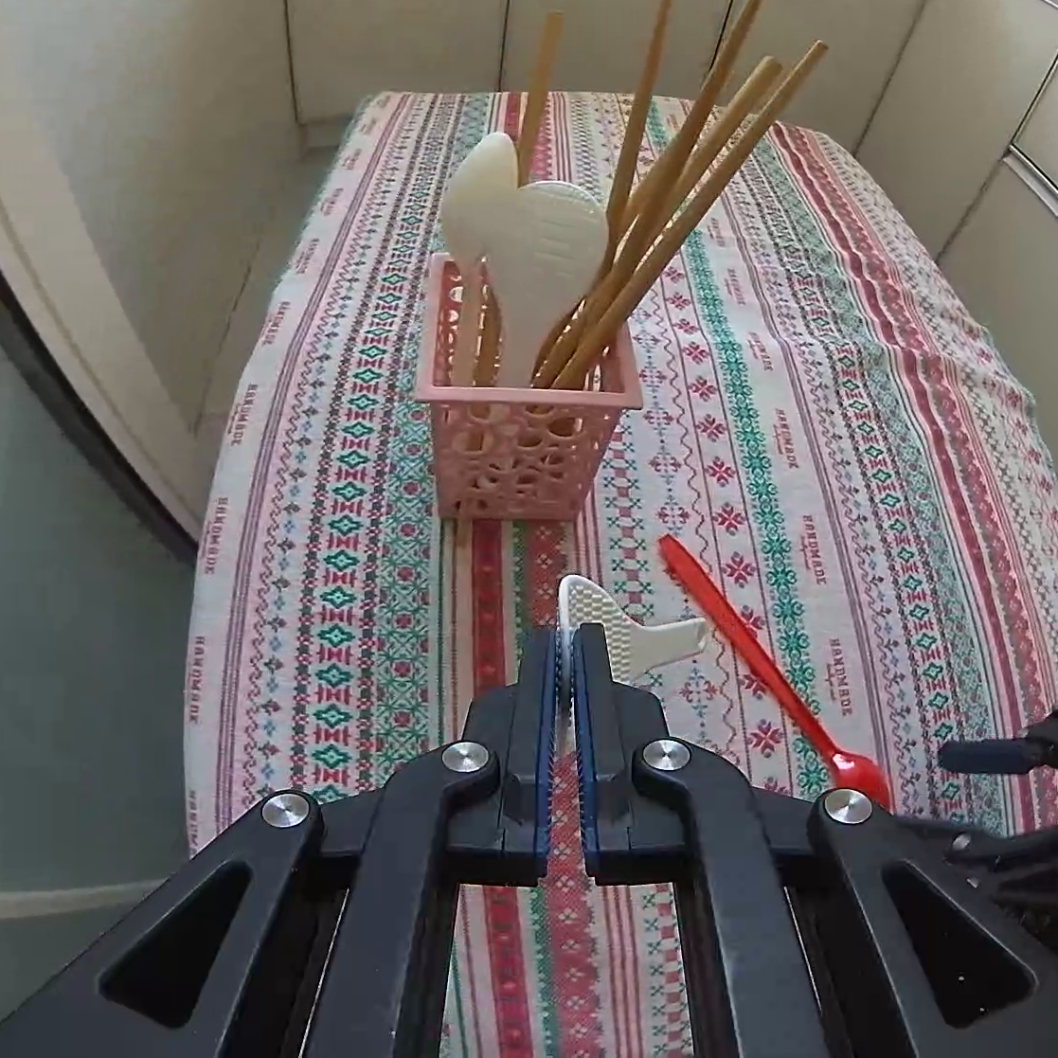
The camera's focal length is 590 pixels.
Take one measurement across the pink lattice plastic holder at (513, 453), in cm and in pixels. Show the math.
Actual size ≈ 7.7 cm
Opposite edges: (417, 382), (639, 407)
Apparent size = √((639 − 417)² + (407 − 382)²) = 223 px
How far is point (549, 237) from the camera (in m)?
0.204
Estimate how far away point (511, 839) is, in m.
0.064
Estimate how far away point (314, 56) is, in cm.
78.8
